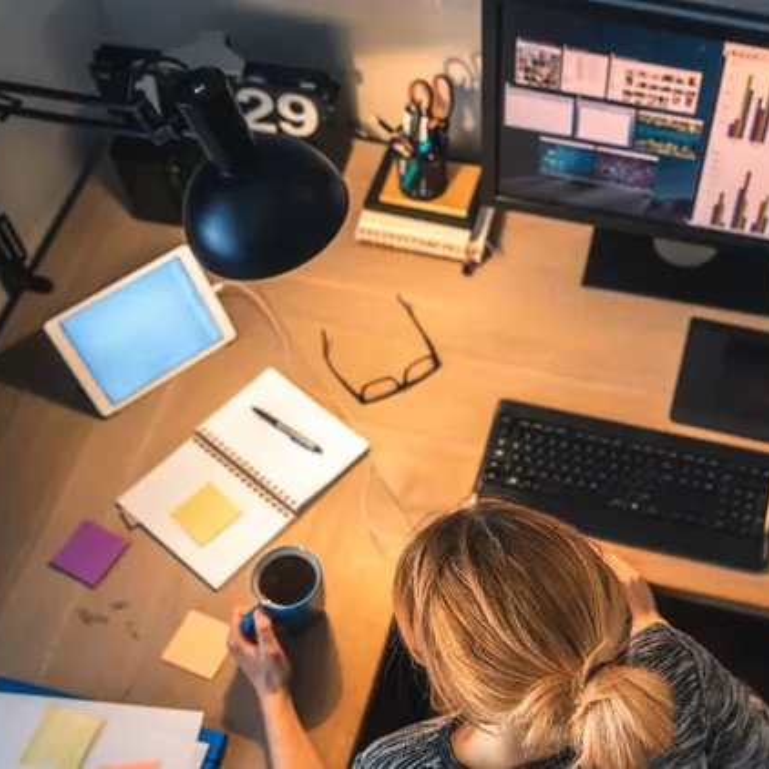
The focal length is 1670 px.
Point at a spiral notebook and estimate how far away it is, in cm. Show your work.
Location: (241, 478)
Endpoints: (159, 540), (328, 412)
Size in the image = sqrt((328 - 159)^2 + (540 - 412)^2) = 212 px
True size: about 29.2 cm
Depth = focal length * true size / size in the image = 1670 * 29.2 / 212 = 230.0 cm
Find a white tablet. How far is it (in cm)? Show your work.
Location: (141, 330)
Endpoints: (71, 370), (212, 290)
Size in the image = sqrt((212 - 71)^2 + (370 - 290)^2) = 162 px
True size: about 23.0 cm
Depth = focal length * true size / size in the image = 1670 * 23.0 / 162 = 237.1 cm
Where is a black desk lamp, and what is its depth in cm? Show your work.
Location: (254, 190)
Endpoints: (188, 75), (297, 266)
Size in the image = sqrt((297 - 188)^2 + (266 - 75)^2) = 220 px
True size: about 25.8 cm
Depth = focal length * true size / size in the image = 1670 * 25.8 / 220 = 195.8 cm
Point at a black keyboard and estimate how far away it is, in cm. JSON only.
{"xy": [636, 485], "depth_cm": 231.8}
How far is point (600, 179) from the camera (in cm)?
236.8
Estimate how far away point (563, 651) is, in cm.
184.7
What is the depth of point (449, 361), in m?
2.434
